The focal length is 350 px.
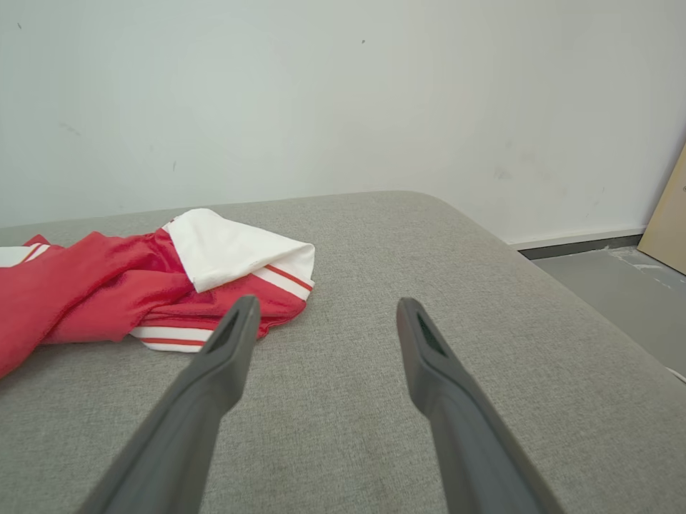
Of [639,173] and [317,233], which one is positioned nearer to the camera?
[317,233]

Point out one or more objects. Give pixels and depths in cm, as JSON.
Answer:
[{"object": "garment", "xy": [18, 300], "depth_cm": 20.1}]

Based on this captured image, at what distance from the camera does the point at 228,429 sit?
0.19 m

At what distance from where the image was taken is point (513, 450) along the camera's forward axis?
0.06m

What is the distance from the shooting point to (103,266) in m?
0.23

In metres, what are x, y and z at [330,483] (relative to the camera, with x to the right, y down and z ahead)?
(-0.006, 0.112, 0.172)

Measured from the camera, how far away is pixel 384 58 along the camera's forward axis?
2.185 ft

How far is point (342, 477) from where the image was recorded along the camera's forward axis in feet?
0.57

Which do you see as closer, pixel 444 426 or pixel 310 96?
pixel 444 426

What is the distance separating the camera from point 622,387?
9.13 inches

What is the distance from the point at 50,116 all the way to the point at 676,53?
53.68 inches

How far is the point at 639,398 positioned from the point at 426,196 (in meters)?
0.36

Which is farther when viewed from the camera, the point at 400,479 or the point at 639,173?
the point at 639,173

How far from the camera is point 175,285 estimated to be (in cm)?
24.5

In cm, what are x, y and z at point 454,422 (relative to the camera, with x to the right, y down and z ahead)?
(2.2, 3.3, 7.1)

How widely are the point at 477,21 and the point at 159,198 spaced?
0.71 metres

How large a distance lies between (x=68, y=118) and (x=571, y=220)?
121.9cm

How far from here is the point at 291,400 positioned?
206 millimetres
